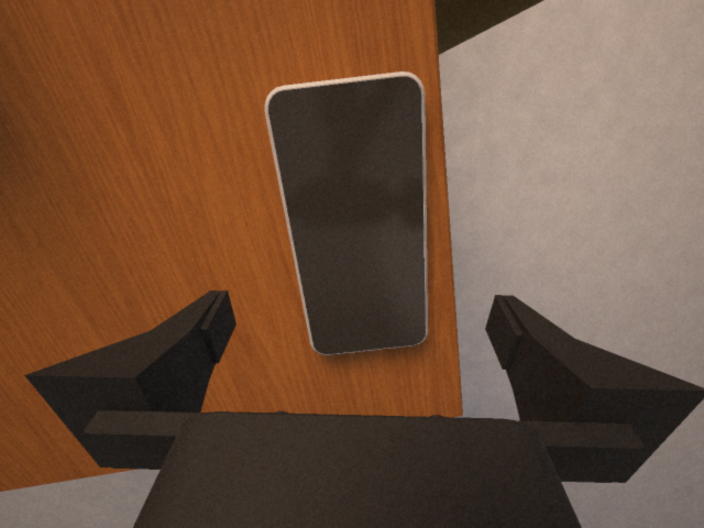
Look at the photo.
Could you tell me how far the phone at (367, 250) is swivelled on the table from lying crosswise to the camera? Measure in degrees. 84
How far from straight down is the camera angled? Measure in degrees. 25
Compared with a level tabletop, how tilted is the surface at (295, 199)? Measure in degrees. 0
